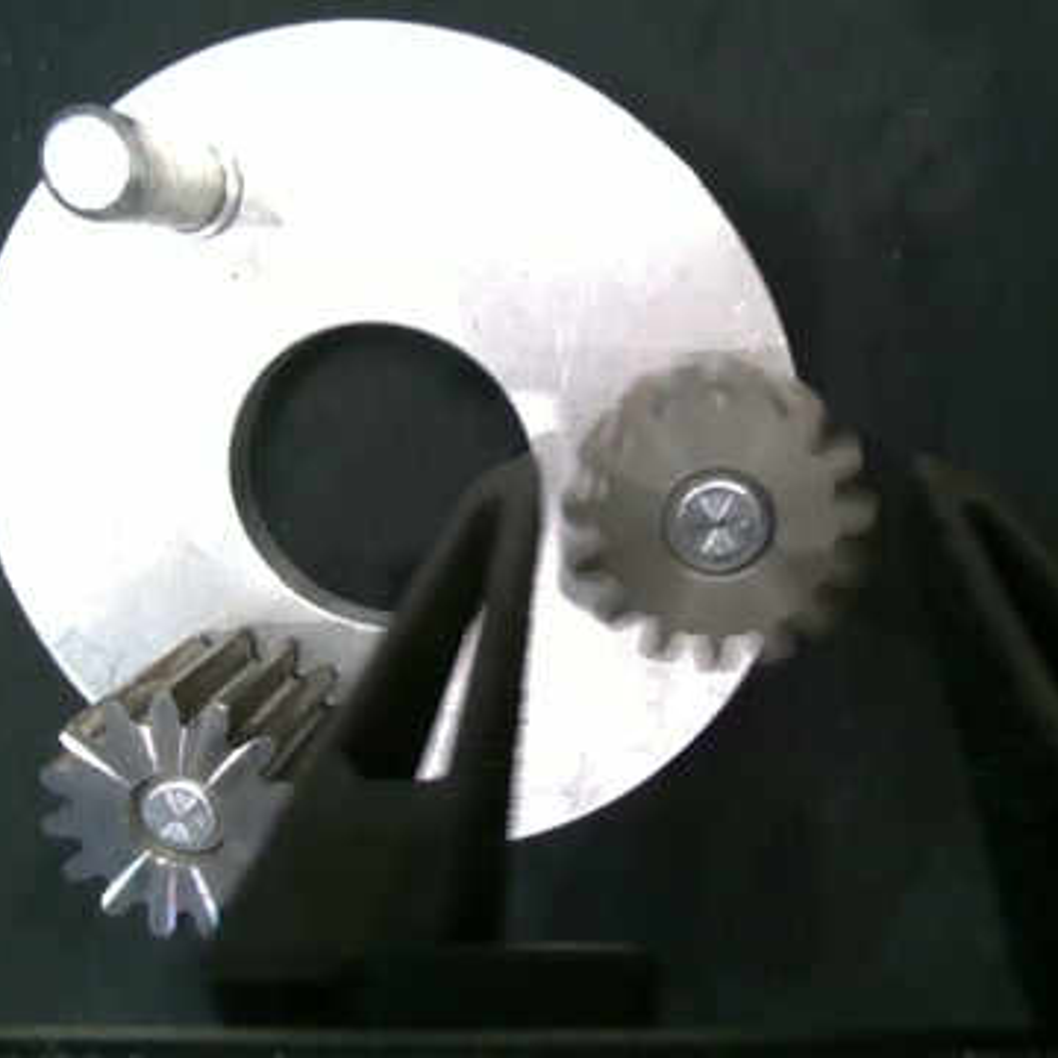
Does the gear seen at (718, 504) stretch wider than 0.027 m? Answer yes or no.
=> yes
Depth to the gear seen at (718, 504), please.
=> around 12.2 cm
